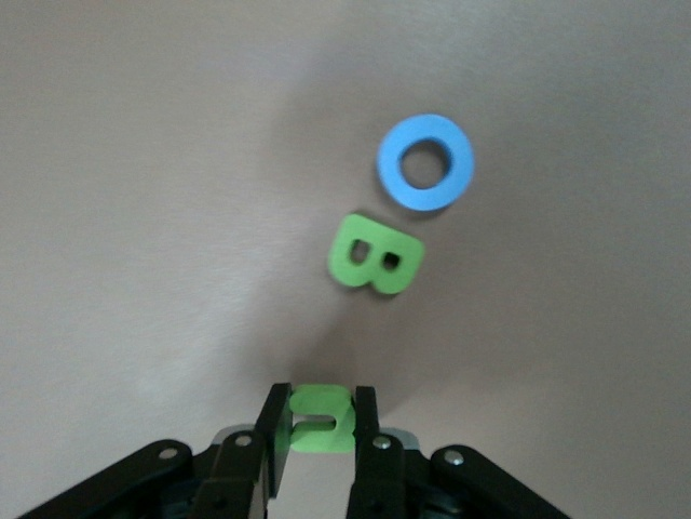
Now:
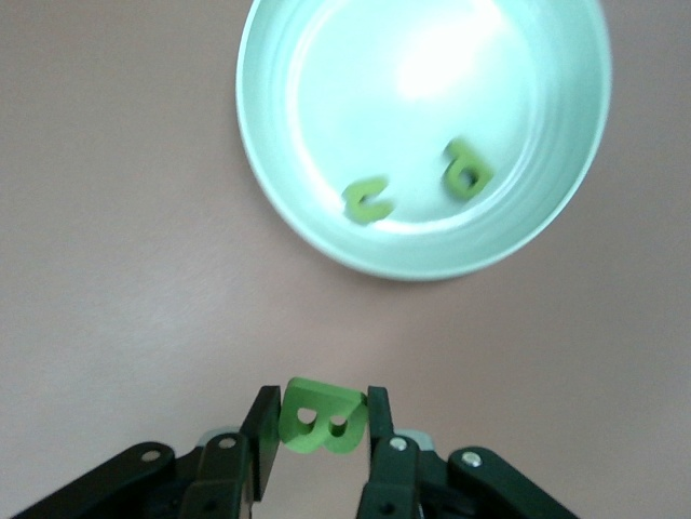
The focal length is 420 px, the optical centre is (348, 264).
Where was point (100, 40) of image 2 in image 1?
out of view
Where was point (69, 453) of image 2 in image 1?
[155, 173]
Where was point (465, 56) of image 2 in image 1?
out of view
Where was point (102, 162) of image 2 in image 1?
out of view
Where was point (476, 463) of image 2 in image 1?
on the gripper
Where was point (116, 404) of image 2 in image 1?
[219, 60]
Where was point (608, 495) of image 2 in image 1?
out of view
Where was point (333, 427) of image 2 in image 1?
moved
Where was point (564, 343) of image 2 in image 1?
out of view
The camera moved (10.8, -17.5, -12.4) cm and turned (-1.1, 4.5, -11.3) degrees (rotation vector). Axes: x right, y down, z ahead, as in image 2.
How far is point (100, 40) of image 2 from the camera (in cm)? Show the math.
In image 1: out of view, so can't triangulate
Estimated depth: about 23.5 cm
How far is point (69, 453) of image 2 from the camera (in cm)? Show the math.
In image 1: (155, 173)
Lens distortion: small
Corrected for the turn = (155, 173) rotated by (1.1, -4.5, 11.3) degrees = (136, 120)
Disparity in y = 120 - 453 = -333 px
Pixels from centre = 120 - 264 = -144 px
Depth = (focal length * move down - pixels from centre * move ahead) / disparity = (420 * (-17.5) - (-144) * (-12.4)) / (-333) = (-7350 - 1785.6) / (-333) = -9135.6 / (-333) = 27.4 cm
